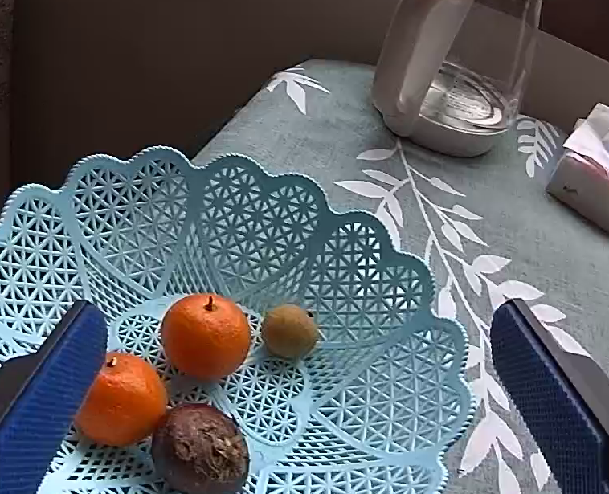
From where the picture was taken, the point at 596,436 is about 0.07m away.
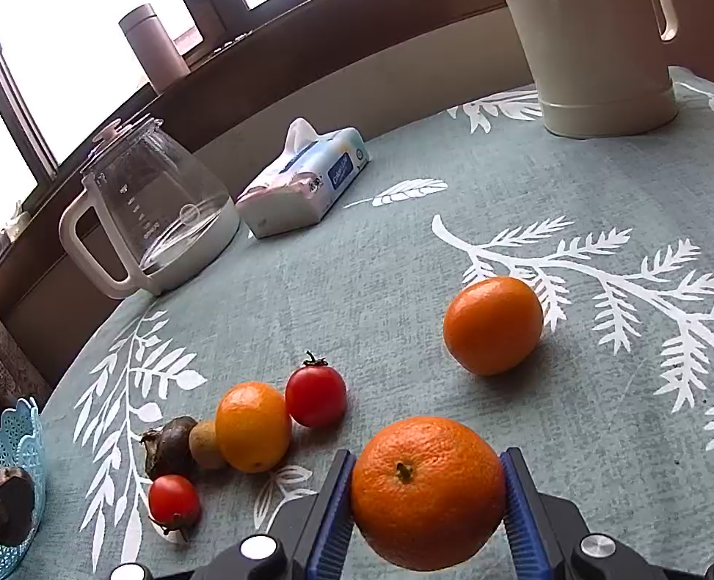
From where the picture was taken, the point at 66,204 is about 0.74m away.
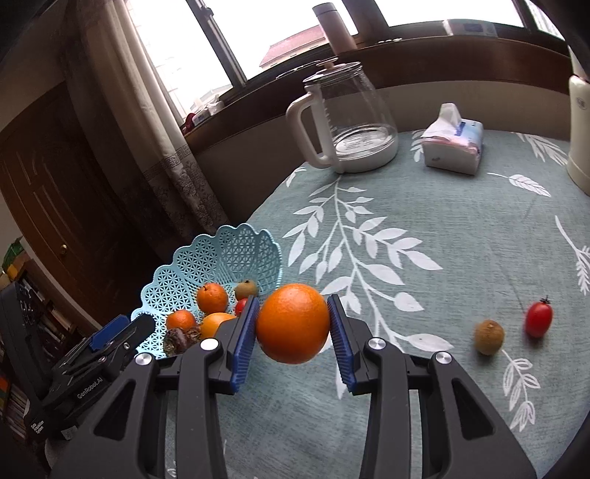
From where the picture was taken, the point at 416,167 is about 0.32m away.
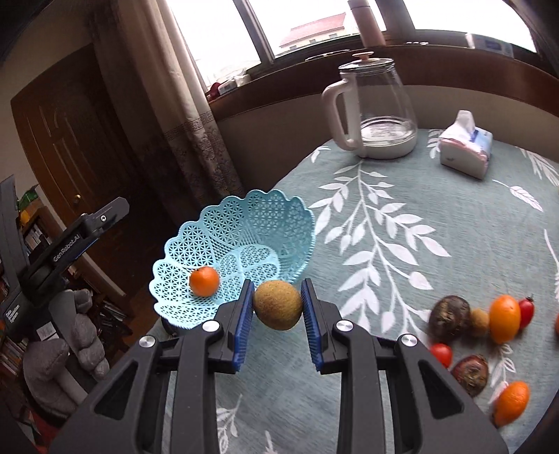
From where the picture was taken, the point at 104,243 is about 1.27m away.
